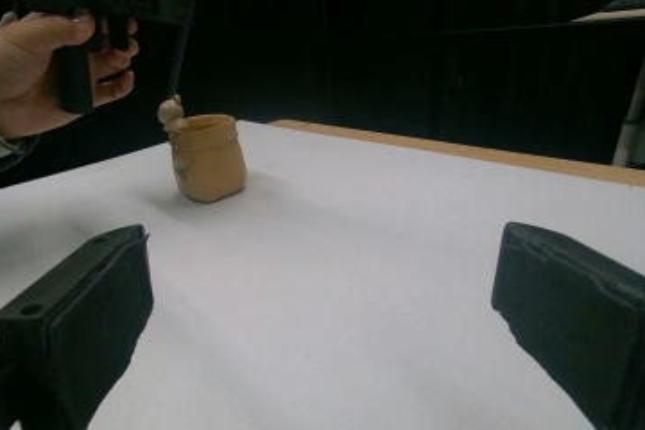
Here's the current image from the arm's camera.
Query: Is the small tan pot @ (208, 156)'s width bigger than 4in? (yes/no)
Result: No.
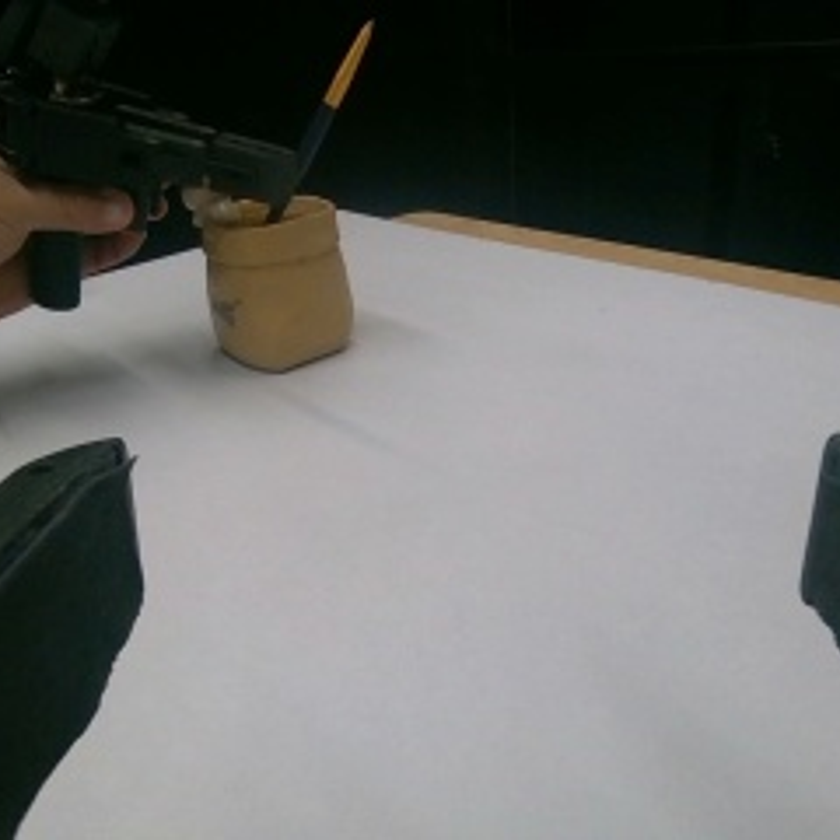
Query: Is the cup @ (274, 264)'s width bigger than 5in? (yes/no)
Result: No.
